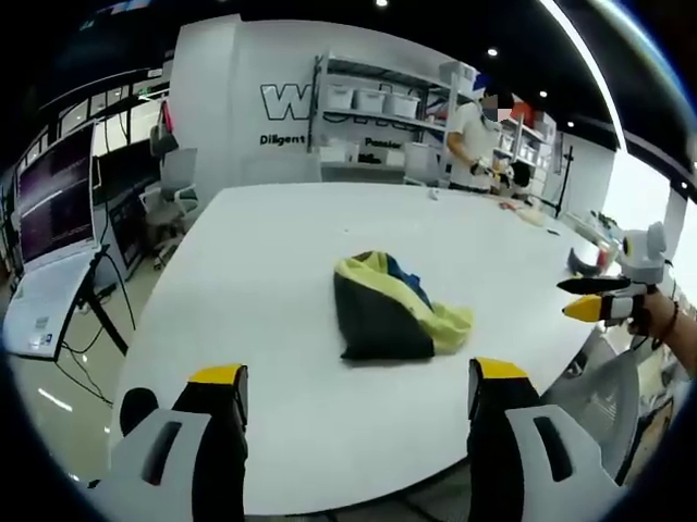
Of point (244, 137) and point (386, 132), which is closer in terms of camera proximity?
point (244, 137)

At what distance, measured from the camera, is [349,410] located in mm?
232

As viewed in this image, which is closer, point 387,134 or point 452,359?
point 452,359

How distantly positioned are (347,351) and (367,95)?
2.367m

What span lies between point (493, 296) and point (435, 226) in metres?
0.374

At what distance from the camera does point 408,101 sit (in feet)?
6.236

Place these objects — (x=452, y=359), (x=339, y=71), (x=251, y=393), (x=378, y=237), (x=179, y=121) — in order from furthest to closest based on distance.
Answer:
(x=339, y=71)
(x=179, y=121)
(x=378, y=237)
(x=452, y=359)
(x=251, y=393)

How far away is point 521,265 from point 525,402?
703 mm

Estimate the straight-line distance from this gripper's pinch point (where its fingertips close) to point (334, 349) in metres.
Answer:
0.203

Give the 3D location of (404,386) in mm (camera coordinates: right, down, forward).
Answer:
(66, 165, 265)

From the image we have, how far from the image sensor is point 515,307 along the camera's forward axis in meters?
0.416

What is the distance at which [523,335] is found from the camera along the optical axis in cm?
34.3

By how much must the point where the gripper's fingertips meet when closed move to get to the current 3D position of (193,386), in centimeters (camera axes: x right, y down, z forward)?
(-6.4, 0.2, -5.6)

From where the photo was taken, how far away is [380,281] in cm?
39.2

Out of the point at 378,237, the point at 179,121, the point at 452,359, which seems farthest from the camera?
the point at 179,121

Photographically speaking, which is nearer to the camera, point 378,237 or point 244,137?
point 378,237

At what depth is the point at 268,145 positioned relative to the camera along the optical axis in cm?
228.5

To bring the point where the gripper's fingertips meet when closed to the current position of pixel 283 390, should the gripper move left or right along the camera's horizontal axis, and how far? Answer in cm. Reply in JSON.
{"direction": "left", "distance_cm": 8.4}

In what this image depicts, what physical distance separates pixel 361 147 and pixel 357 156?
0.600m

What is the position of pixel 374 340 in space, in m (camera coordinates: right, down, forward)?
(0.027, 0.107, 0.294)

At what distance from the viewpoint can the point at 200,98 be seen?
1.533 m

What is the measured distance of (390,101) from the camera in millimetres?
1916

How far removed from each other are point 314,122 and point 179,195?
1644 mm

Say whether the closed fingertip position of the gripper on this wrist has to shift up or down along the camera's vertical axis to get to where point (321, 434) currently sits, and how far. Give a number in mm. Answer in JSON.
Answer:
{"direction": "down", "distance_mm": 143}

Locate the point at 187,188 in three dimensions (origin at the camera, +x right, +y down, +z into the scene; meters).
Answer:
(-1.353, -0.588, 1.458)

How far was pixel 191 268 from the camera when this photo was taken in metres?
0.427

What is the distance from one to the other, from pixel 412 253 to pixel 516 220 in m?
0.939
